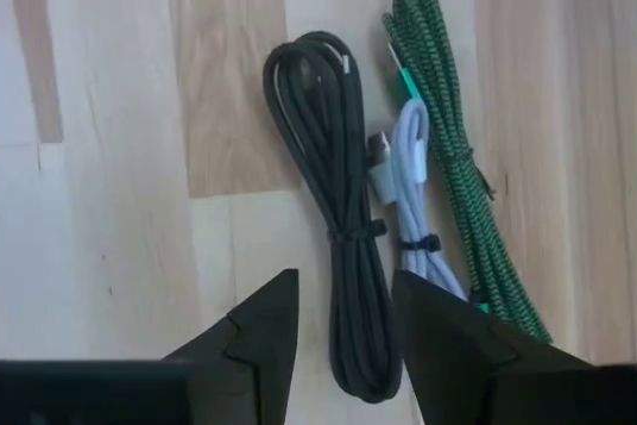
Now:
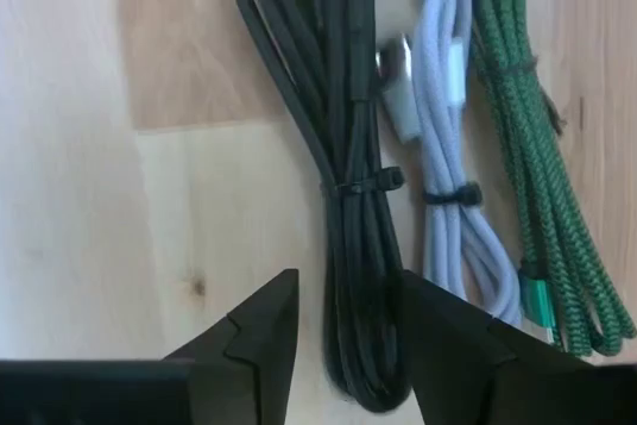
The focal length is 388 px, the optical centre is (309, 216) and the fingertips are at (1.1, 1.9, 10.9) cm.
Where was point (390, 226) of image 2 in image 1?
[378, 264]
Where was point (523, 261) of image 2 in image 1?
[471, 290]
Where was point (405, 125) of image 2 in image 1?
[386, 194]
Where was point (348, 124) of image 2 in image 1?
[347, 191]
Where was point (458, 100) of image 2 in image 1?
[421, 180]
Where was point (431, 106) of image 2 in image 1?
[404, 184]
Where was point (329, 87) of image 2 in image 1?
[334, 167]
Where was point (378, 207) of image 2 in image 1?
[369, 249]
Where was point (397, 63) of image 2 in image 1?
[379, 151]
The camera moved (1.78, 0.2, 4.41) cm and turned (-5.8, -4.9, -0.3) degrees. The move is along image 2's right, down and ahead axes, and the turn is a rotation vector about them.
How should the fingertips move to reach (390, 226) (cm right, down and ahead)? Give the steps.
In image 1: (378, 264)
Lens distortion: small
Corrected for the turn = (378, 264) rotated by (5.8, 4.9, 0.3) degrees = (412, 225)
Shift in x = 412 - 390 = 22 px
Pixels from centre = 412 - 309 = 103 px
Depth = (focal length * move right - pixels from centre * move ahead) / shift = (388 * 1.78 - 103 * 4.41) / 22 = (690.64 - 454.23) / 22 = 236.41 / 22 = 10.7 cm
Right of the camera = (x - centre x) * depth / focal length = (390 - 309) * 10.7 / 388 = 2.2 cm
Down from the camera = (y - centre y) * depth / focal length = (226 - 216) * 10.7 / 388 = 0.3 cm
Offset = (right, down, depth) - fingertips = (2.2, 0.3, 10.7) - (1.1, 1.9, 10.9) = (1.1, -1.6, -0.2) cm
Would the fingertips close on that exact spot? maybe
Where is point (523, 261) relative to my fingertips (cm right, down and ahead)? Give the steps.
In image 1: (471, 290)
Lens distortion: small, but the point shifts too little to triangulate reliably
Estimated depth: about 12.3 cm
Right of the camera = (x - centre x) * depth / focal length = (523 - 309) * 12.3 / 388 = 6.8 cm
Down from the camera = (y - centre y) * depth / focal length = (261 - 216) * 12.3 / 388 = 1.4 cm
Offset = (right, down, depth) - fingertips = (6.8, 1.4, 12.3) - (1.1, 1.9, 10.9) = (5.7, -0.5, 1.4) cm
Would the fingertips close on that exact spot? no
